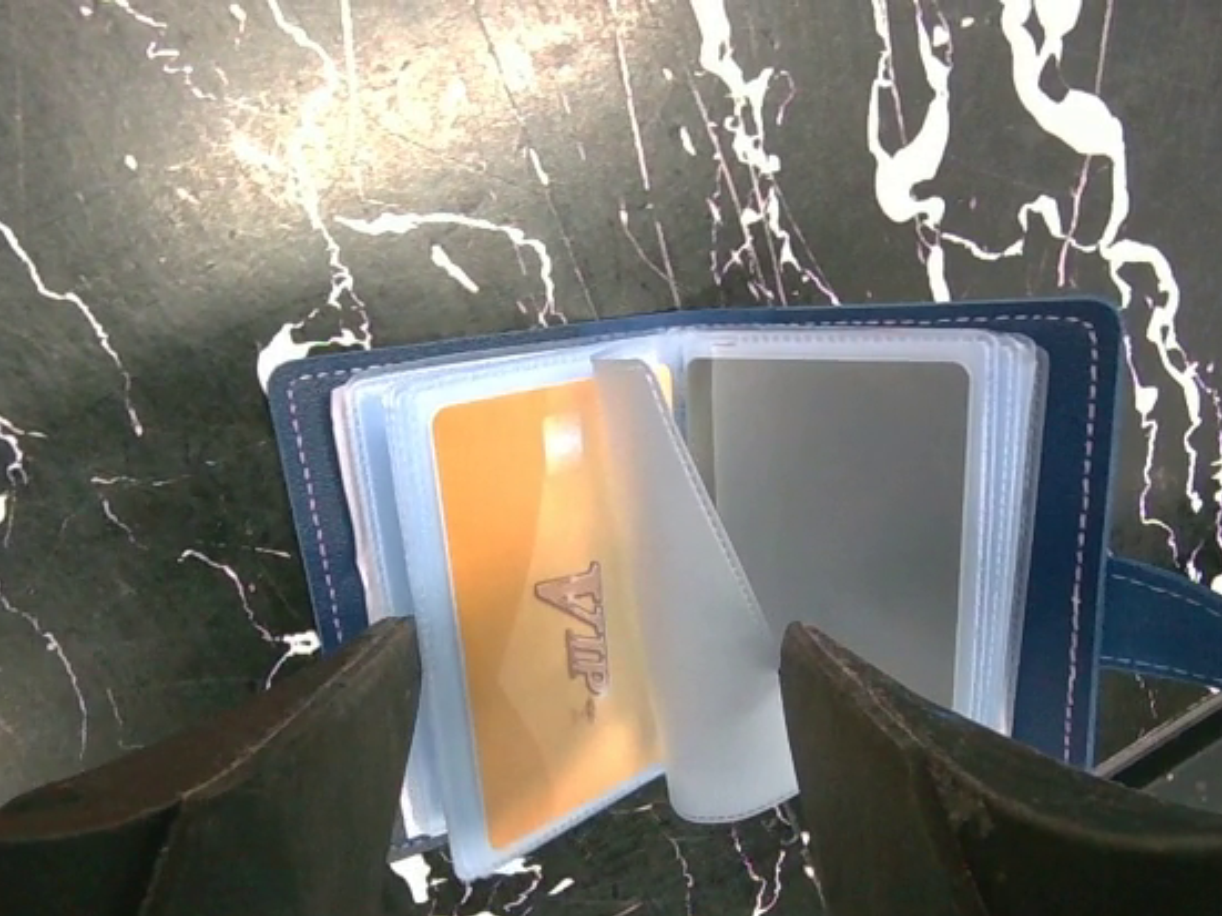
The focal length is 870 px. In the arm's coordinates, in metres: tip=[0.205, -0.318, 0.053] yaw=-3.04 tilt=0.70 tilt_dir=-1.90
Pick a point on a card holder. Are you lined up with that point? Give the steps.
Card holder: at (1072, 544)
Going straight down, the gripper lands at: (569, 613)
Error right in the image ≈ 0.068 m
Error up in the image ≈ 0.020 m
Image right, in the arm's axes = (cos(yaw), sin(yaw)) = (cos(-3.04), sin(-3.04)) = (-0.995, -0.101)
Image up, in the arm's axes = (-sin(yaw), cos(yaw)) = (0.101, -0.995)
Move = error right × image right + error up × image up = 0.068 × (-0.995, -0.101) + 0.020 × (0.101, -0.995) = (-0.066, -0.027) m
New position = tip + move = (0.205, -0.318) + (-0.066, -0.027) = (0.139, -0.345) m
Length of the move = √((-0.066)² + (-0.027)²) = 0.071 m
Lined up (within 0.02 m)? 0.071 ≥ 0.02, so no
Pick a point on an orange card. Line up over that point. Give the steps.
Orange card: at (524, 577)
Going straight down, the gripper lands at: (569, 613)
Error right in the image ≈ -0.008 m
Error up in the image ≈ 0.008 m
Image right, in the arm's axes = (cos(yaw), sin(yaw)) = (cos(-3.04), sin(-3.04)) = (-0.995, -0.101)
Image up, in the arm's axes = (-sin(yaw), cos(yaw)) = (0.101, -0.995)
Move = error right × image right + error up × image up = -0.008 × (-0.995, -0.101) + 0.008 × (0.101, -0.995) = (0.009, -0.007) m
New position = tip + move = (0.205, -0.318) + (0.009, -0.007) = (0.214, -0.325) m
Length of the move = √(0.009² + (-0.007)²) = 0.011 m
Lined up before the move (within 0.02 m)? 0.011 < 0.02, so yes
